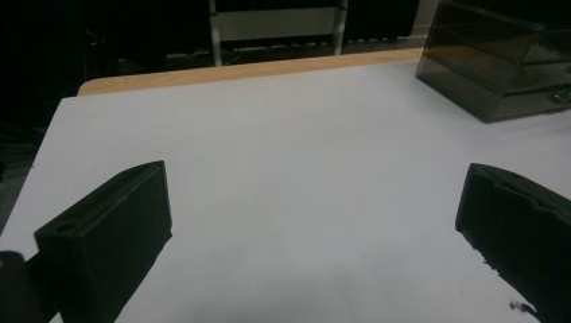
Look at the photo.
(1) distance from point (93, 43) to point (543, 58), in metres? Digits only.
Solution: 1.763
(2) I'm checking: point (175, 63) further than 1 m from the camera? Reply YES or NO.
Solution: YES.
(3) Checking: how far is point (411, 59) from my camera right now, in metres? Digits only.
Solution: 0.519
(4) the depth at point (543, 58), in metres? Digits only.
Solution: 0.296
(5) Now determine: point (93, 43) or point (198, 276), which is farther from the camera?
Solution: point (93, 43)
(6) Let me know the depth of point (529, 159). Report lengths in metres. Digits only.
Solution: 0.286
